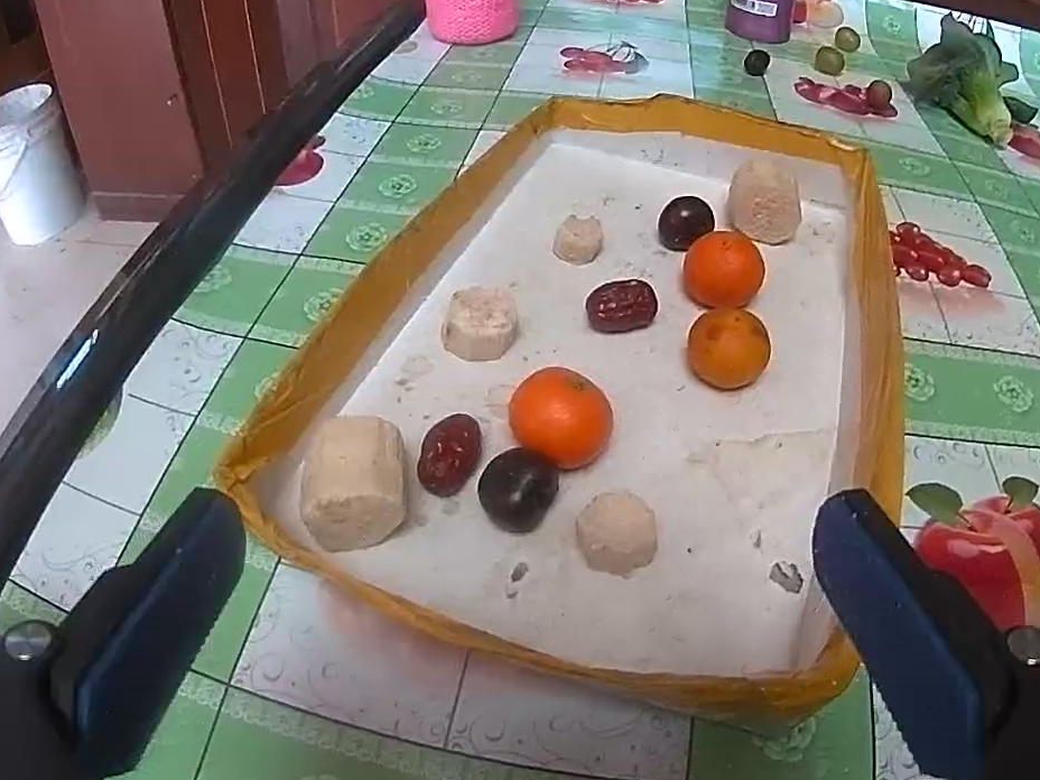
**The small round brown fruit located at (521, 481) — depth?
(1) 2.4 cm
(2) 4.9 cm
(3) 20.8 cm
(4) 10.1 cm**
(3) 20.8 cm

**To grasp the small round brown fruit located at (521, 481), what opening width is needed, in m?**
0.024 m.

